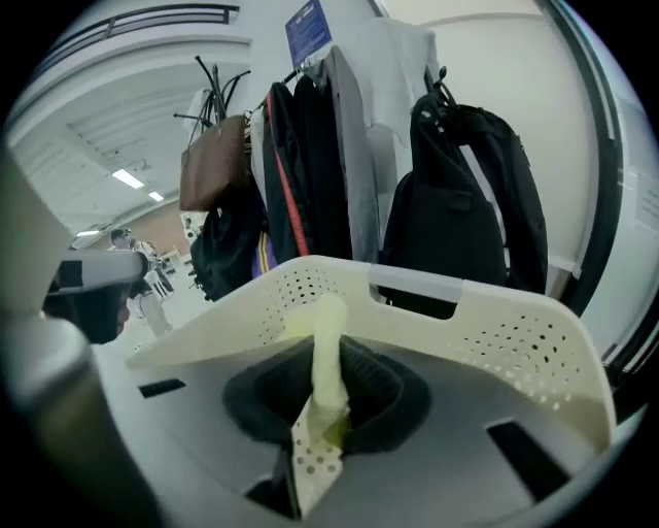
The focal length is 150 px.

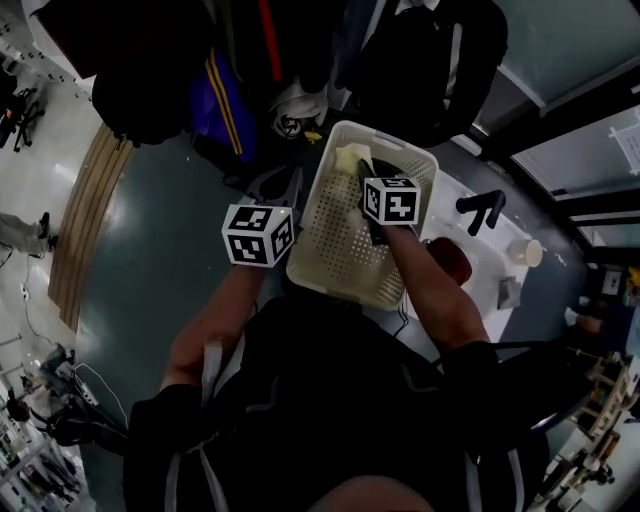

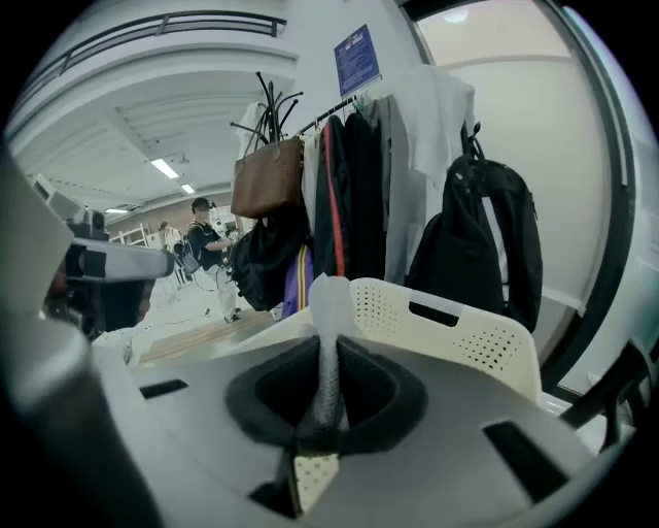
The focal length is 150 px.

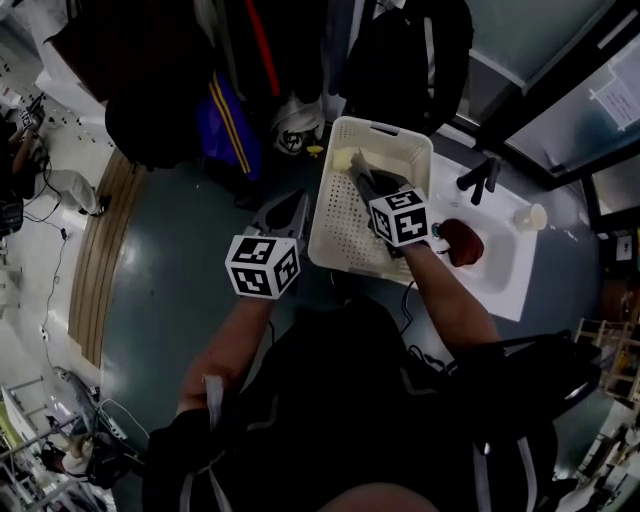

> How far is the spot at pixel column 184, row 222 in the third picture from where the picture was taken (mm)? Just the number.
3301
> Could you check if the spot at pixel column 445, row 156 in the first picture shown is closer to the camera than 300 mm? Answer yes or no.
Yes.
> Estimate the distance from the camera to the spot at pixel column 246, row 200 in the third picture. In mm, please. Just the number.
555
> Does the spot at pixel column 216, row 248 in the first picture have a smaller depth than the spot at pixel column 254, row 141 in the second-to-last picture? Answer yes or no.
Yes.
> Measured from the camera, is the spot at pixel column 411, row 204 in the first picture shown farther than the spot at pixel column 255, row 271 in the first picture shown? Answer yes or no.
No.
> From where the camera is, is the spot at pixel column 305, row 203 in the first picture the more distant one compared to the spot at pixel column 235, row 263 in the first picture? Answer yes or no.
No.
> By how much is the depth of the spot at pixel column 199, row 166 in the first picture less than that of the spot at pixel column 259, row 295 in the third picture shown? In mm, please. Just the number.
339
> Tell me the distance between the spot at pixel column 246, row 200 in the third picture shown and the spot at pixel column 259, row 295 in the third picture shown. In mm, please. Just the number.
446
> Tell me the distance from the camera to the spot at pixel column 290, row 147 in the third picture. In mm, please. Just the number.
492
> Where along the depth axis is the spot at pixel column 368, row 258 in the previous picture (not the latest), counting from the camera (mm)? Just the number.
493
